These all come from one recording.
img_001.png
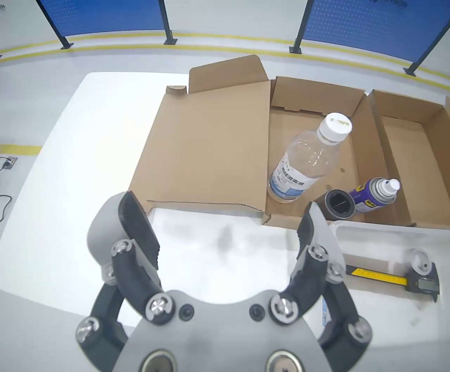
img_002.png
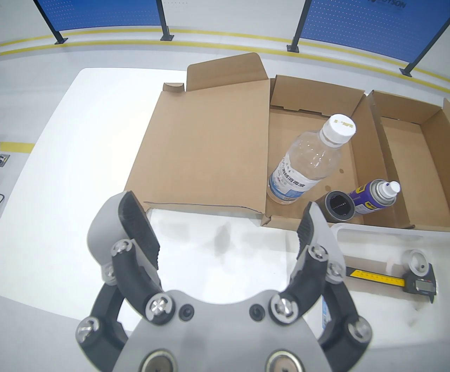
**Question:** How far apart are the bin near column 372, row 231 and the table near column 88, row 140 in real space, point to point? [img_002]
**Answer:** about 22.4 inches

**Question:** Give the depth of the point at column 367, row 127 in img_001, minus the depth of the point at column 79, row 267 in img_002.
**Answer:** 2.2 inches

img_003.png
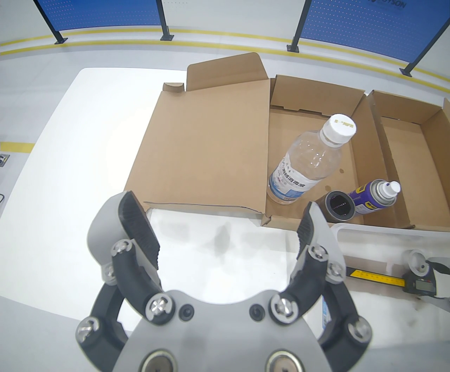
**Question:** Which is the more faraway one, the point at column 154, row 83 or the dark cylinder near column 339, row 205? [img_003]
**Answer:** the point at column 154, row 83

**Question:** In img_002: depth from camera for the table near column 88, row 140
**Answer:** about 14.8 inches

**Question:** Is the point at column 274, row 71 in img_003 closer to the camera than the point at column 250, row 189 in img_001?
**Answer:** no

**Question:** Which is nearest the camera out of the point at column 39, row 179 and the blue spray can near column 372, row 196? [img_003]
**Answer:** the blue spray can near column 372, row 196

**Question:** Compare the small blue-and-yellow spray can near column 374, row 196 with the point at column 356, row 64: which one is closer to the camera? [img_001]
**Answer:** the small blue-and-yellow spray can near column 374, row 196

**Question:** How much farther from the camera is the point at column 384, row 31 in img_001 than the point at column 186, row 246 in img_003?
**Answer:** 47.2 inches

